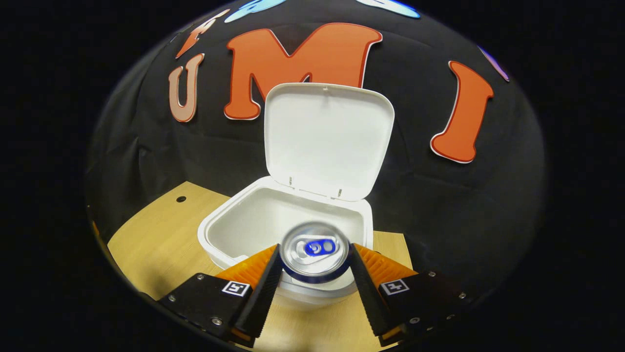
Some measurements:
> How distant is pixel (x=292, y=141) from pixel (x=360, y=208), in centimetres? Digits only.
17.0
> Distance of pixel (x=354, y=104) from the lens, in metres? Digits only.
0.182
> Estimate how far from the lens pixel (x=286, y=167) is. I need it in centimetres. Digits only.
26.9
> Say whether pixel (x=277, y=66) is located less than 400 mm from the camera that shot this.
yes
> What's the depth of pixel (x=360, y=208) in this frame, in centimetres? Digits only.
25.8
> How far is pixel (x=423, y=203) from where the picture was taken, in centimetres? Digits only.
37.4
